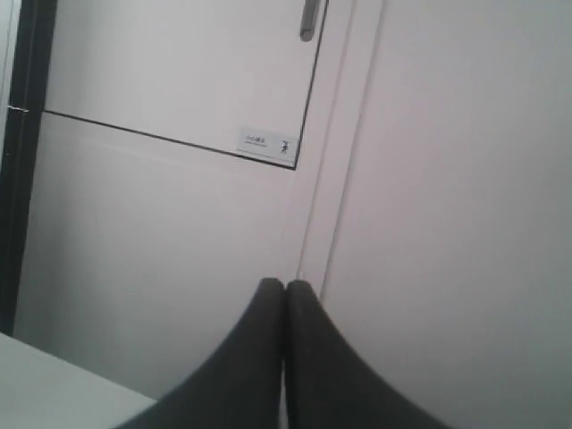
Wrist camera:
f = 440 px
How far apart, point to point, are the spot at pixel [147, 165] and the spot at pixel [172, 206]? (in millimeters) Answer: 130 mm.
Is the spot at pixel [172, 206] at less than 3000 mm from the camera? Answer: Yes.
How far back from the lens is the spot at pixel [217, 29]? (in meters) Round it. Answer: 1.10 m.
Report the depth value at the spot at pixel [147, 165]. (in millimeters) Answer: 1181 mm.
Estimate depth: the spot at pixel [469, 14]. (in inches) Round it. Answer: 35 in.
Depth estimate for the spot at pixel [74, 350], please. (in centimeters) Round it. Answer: 129 cm.
